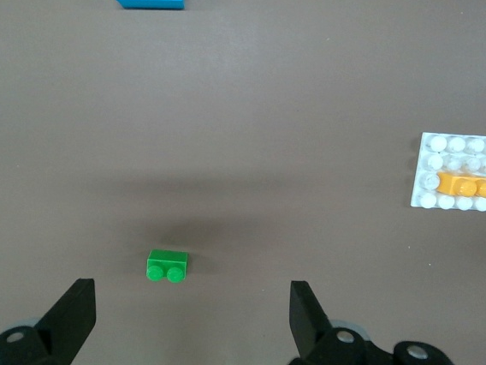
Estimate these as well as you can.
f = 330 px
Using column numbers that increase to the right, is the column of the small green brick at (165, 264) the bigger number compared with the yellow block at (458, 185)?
no
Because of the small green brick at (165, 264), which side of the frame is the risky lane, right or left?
left
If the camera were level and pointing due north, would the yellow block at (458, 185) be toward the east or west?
east
